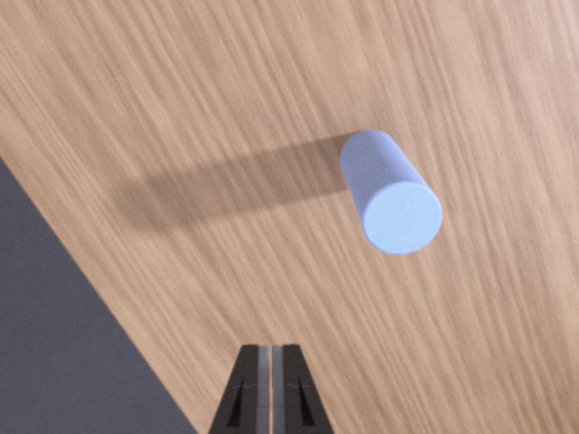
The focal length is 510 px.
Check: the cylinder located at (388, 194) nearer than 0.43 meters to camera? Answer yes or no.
yes
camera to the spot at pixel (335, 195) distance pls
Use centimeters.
29.2 centimeters
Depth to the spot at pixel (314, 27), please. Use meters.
0.255 meters
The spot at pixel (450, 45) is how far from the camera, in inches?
10.2 inches
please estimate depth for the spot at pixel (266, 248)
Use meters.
0.306 meters
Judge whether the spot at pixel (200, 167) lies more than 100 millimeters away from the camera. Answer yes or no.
yes
